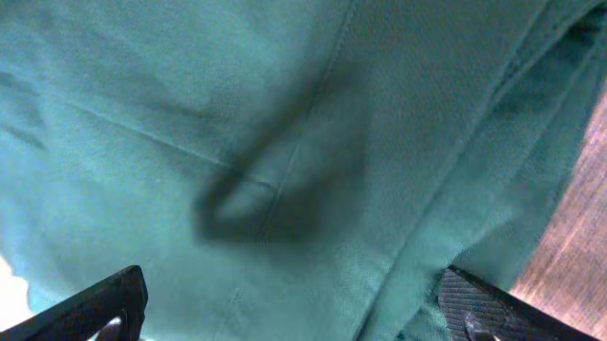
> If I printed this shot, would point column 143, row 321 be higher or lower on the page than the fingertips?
In the shot, point column 143, row 321 appears lower than the fingertips.
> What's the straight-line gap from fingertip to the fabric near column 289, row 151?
Around 41 mm to the fabric.
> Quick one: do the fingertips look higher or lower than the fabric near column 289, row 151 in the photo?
In the photo, the fingertips appear lower than the fabric near column 289, row 151.
